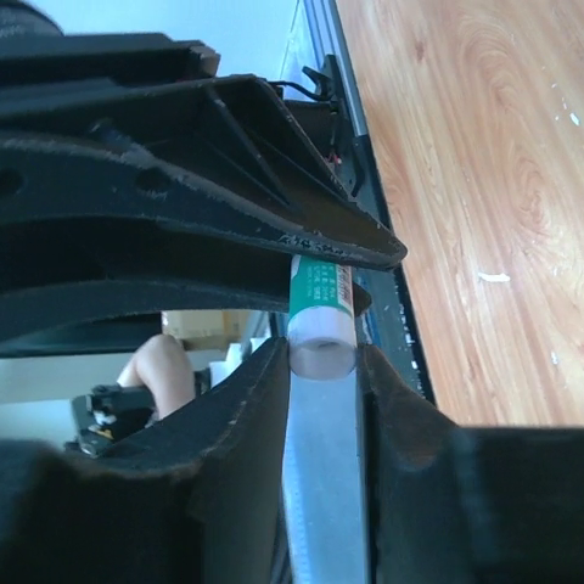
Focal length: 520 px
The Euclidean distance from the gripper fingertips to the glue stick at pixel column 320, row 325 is 1.2 cm.
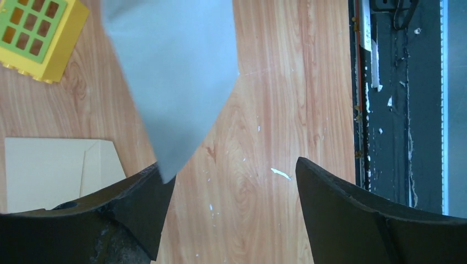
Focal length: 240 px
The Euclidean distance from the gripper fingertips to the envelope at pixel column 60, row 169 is 26.6 cm.
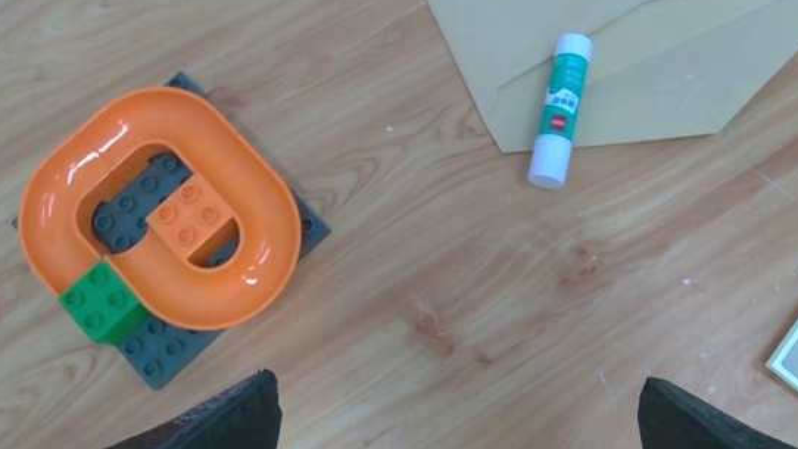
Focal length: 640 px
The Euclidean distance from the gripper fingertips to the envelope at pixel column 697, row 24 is 30.5 cm.
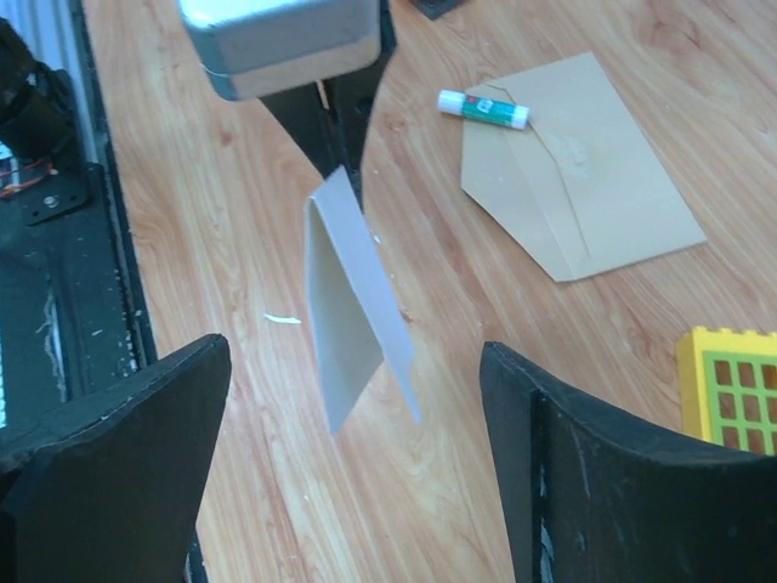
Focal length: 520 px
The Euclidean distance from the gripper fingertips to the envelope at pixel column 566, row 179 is 36.5 cm.
